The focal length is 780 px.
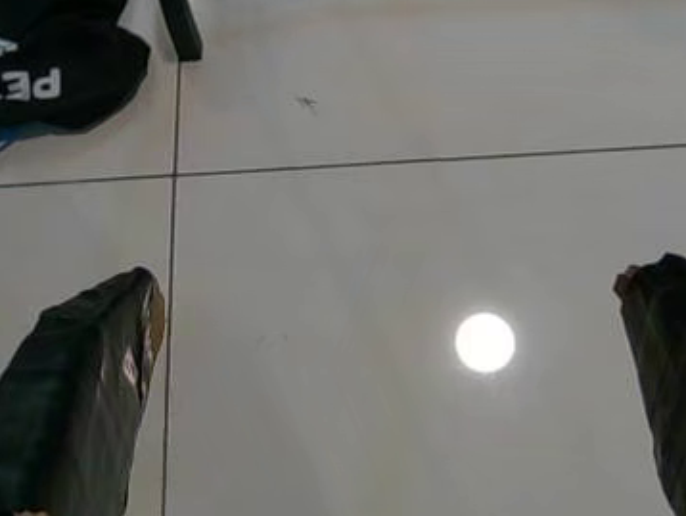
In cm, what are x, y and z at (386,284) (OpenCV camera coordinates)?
(4.0, 2.3, 72.3)

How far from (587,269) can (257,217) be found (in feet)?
1.02

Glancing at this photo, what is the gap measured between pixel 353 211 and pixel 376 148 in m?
0.07

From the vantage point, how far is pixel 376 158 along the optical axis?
75.7 cm

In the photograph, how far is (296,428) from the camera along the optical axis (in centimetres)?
69.4

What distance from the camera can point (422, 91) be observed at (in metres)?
0.77

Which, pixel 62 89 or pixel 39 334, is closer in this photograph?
pixel 39 334

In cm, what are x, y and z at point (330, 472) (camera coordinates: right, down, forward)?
(-1.1, 18.4, 68.2)

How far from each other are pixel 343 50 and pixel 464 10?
13.4cm

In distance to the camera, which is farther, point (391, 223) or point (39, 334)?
point (391, 223)

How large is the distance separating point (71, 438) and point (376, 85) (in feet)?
2.40

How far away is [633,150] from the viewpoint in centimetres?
74.5

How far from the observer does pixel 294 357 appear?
71.0cm

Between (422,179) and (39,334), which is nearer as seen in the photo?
(39,334)

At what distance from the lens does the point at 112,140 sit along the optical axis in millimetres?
770

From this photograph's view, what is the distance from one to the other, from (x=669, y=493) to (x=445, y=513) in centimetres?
60.2

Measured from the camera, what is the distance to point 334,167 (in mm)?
756

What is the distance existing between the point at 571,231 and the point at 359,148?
217 mm

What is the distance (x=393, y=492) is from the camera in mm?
676

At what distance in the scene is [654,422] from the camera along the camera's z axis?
103 millimetres

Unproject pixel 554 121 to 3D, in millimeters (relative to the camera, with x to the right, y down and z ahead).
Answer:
(208, -136, 758)
